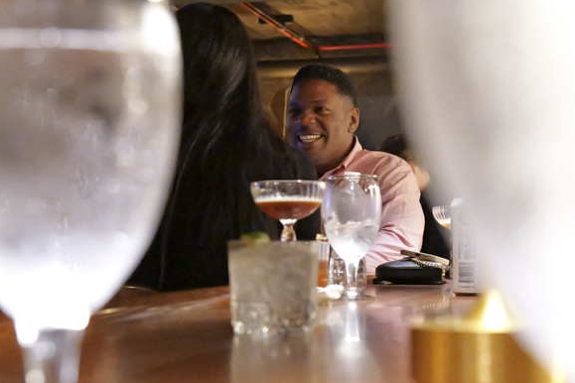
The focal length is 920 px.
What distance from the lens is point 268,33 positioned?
10038 millimetres

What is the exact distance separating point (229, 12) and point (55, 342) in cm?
242

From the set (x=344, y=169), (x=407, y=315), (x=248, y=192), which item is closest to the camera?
(x=407, y=315)

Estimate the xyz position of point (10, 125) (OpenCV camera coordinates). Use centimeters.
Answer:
(-8, -2, 26)

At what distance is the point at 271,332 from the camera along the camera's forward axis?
78 centimetres

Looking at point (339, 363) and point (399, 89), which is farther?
point (339, 363)

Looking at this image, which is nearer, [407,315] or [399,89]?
[399,89]

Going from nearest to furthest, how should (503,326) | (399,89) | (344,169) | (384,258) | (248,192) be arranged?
(399,89) < (503,326) < (248,192) < (384,258) < (344,169)

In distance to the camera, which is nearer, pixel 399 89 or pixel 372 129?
pixel 399 89

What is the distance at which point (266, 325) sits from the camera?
79cm

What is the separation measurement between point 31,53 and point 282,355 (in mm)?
384

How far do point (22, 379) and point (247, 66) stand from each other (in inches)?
80.1

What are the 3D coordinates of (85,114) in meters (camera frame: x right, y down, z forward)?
(-0.06, -0.02, 0.27)

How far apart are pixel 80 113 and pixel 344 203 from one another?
1.28m

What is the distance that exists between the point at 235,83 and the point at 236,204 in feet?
1.23

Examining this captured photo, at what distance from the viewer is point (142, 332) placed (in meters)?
0.75

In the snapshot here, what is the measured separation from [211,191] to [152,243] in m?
0.19

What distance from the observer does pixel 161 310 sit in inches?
40.1

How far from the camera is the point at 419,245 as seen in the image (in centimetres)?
390

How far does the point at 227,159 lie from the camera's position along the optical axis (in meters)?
2.31

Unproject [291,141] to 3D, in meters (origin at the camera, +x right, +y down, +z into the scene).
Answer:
(0.02, -0.24, 4.40)

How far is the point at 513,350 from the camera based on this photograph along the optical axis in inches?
14.6

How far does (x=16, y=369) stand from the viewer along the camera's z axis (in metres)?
0.53
